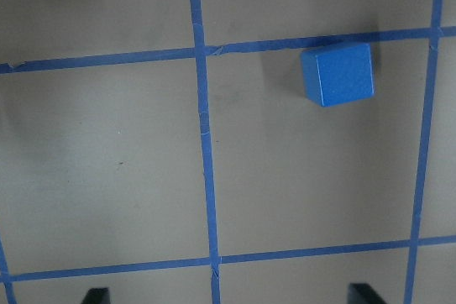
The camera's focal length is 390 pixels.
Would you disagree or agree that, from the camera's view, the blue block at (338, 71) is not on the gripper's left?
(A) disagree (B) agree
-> (B) agree
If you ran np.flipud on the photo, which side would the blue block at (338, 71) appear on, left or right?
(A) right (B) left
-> (A) right
